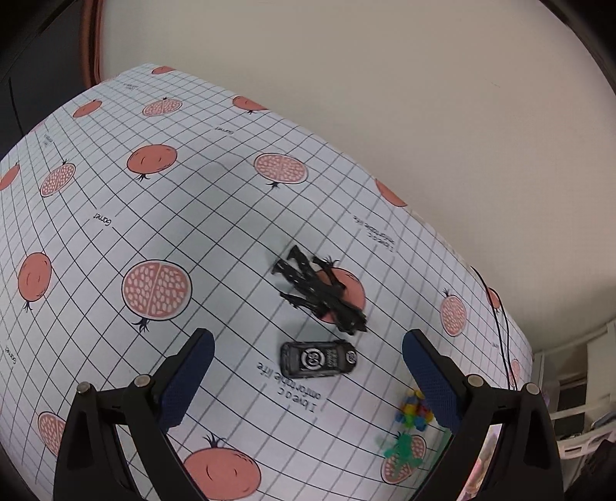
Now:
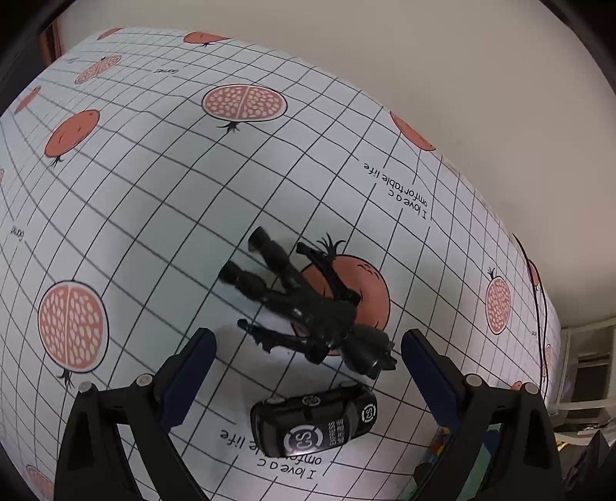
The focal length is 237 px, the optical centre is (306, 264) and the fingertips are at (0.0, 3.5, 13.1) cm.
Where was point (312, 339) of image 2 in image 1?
[320, 306]
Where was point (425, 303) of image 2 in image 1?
[390, 303]
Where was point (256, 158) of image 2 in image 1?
[289, 208]
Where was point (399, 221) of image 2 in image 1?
[374, 252]
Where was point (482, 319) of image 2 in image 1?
[437, 322]
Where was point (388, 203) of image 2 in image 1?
[367, 241]
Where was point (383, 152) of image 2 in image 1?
[367, 208]
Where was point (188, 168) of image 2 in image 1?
[250, 208]
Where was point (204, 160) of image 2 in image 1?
[259, 204]
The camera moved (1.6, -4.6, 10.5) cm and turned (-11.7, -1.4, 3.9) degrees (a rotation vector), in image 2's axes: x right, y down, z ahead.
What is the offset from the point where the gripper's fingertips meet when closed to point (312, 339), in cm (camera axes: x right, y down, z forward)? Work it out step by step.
Same point in image 1: (320, 306)
Lens distortion: small
With the camera's turn undone = (320, 306) rotated by (11.7, 1.4, -3.9) degrees = (327, 256)
Disparity in y = 256 - 339 = -83 px
Pixels from centre = 256 - 264 = -8 px
Depth = (focal length * move down - pixels from centre * move ahead) / disparity = (237 * (-4.6) - (-8) * 10.5) / (-83) = (-1090.2 - (-84)) / (-83) = -1006.2 / (-83) = 12.1 cm
Right of the camera = (x - centre x) * depth / focal length = (312 - 306) * 12.1 / 237 = 0.3 cm
Down from the camera = (y - centre y) * depth / focal length = (339 - 264) * 12.1 / 237 = 3.8 cm
From the fingertips = (right, down, depth) - fingertips = (0.3, 3.8, 12.1) - (0.0, 3.5, 13.1) = (0.3, 0.3, -1.0) cm
Is that point where the fingertips would close? yes
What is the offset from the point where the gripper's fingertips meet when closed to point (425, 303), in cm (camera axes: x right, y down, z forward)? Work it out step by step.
Same point in image 1: (390, 303)
Lens distortion: noticeable, but triangulation still works here
With the camera's turn undone = (390, 303) rotated by (11.7, 1.4, -3.9) degrees = (397, 248)
Disparity in y = 248 - 303 = -55 px
Pixels from centre = 248 - 264 = -16 px
Depth = (focal length * move down - pixels from centre * move ahead) / disparity = (237 * (-4.6) - (-16) * 10.5) / (-55) = (-1090.2 - (-168)) / (-55) = -922.2 / (-55) = 16.8 cm
Right of the camera: about 9.4 cm
Down from the camera: about 3.1 cm
From the fingertips = (right, down, depth) - fingertips = (9.4, 3.1, 16.8) - (0.0, 3.5, 13.1) = (9.4, -0.4, 3.7) cm
Is that point where the fingertips would close? no
